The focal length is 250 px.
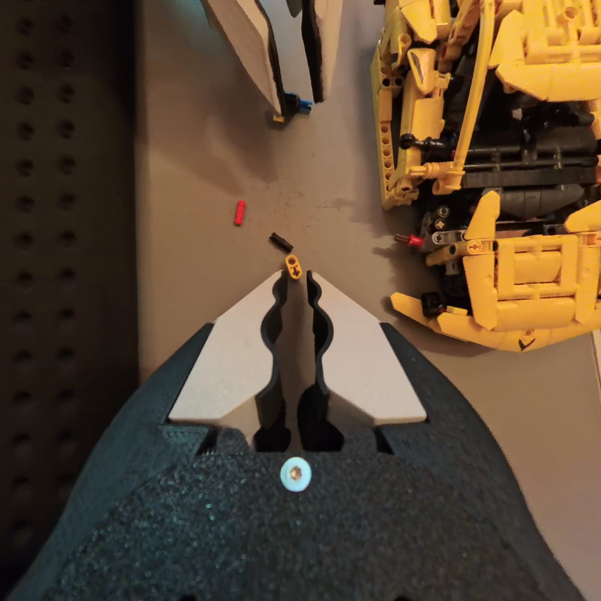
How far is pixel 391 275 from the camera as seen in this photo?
0.17m

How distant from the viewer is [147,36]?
0.17 meters

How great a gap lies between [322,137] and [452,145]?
8.4 cm

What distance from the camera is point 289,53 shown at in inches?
6.87

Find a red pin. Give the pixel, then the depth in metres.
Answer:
[240, 213], 0.162 metres

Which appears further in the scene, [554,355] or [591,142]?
[554,355]

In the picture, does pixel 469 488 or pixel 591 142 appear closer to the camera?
pixel 469 488

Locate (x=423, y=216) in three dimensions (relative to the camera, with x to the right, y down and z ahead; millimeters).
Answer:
(77, -53, 157)

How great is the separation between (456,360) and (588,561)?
0.470 feet

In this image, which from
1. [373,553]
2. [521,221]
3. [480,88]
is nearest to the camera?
[373,553]

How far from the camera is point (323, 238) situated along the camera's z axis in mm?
167

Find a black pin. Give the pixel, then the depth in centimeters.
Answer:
(281,242), 16.0 centimeters

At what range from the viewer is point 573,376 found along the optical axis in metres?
0.16

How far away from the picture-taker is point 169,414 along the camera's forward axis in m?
0.06

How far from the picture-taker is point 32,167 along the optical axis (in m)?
0.14

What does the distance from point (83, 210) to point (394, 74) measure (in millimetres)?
204

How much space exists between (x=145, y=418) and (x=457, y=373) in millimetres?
172

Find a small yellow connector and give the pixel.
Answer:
[293, 267]

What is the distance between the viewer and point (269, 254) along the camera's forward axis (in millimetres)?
165

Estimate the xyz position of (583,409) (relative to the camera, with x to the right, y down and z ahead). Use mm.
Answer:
(182, 70, 162)
